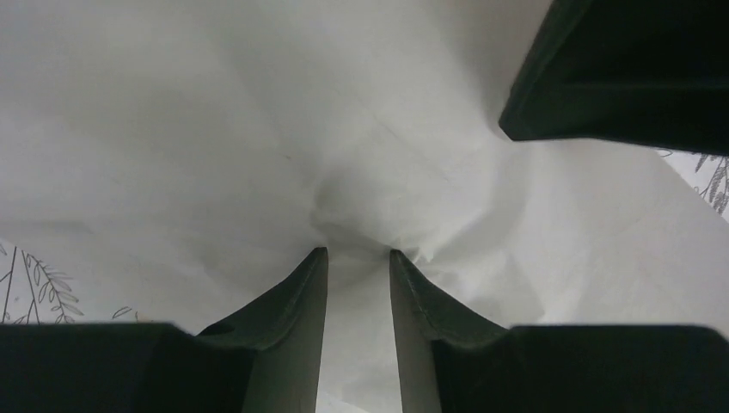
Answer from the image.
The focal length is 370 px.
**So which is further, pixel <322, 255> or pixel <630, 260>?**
Pixel <630, 260>

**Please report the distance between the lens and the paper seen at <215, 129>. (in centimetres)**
Around 14.6 centimetres

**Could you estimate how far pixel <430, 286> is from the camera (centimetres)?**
Around 10.4 centimetres

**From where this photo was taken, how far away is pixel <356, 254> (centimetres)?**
Around 15.9 centimetres

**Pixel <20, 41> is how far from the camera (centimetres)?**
Around 13.6 centimetres

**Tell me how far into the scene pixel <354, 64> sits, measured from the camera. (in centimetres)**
Around 14.4 centimetres

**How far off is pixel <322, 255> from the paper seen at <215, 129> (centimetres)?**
Around 6.6 centimetres

